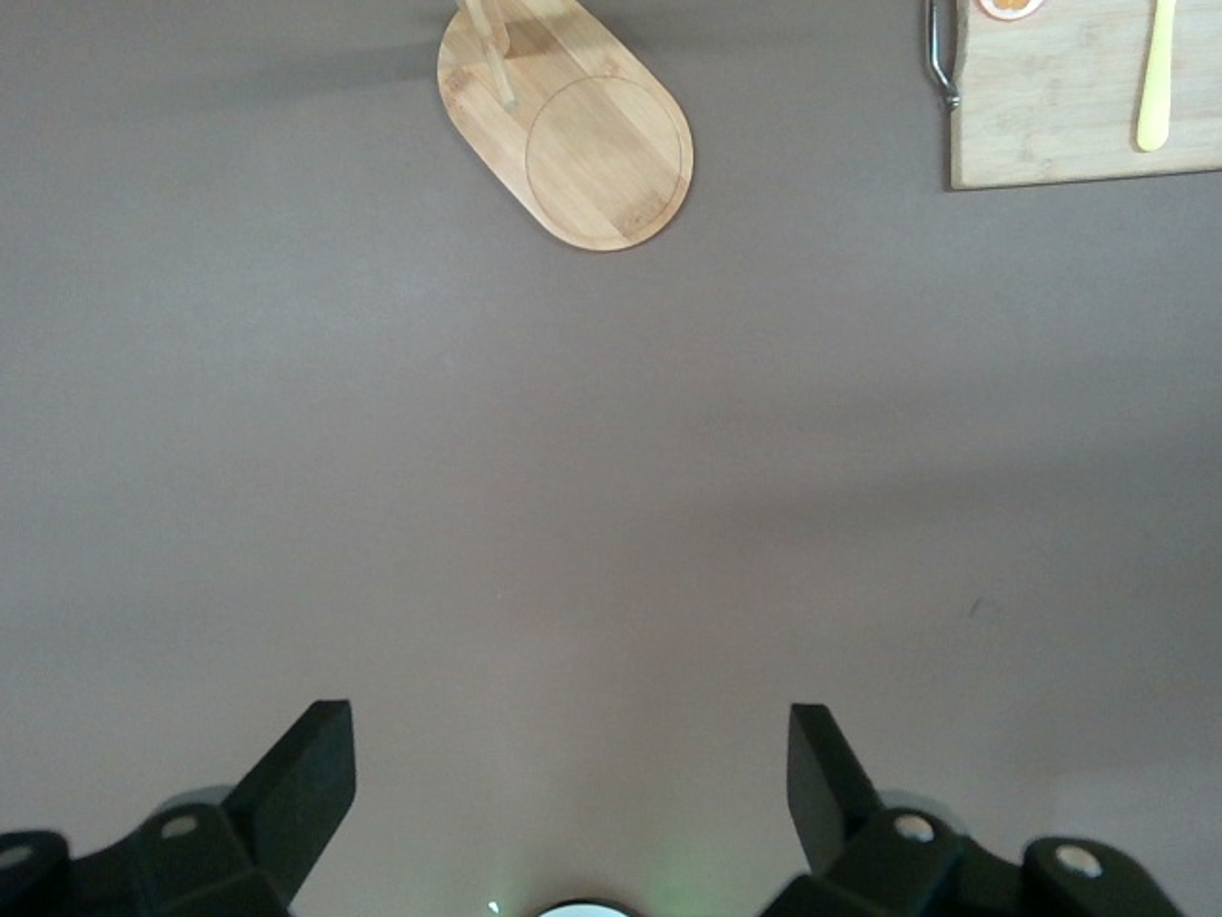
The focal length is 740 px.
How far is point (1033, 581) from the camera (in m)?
0.642
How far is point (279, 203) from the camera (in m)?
0.577
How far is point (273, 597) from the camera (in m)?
0.634
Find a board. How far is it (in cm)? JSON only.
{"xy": [592, 148], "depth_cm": 56.4}
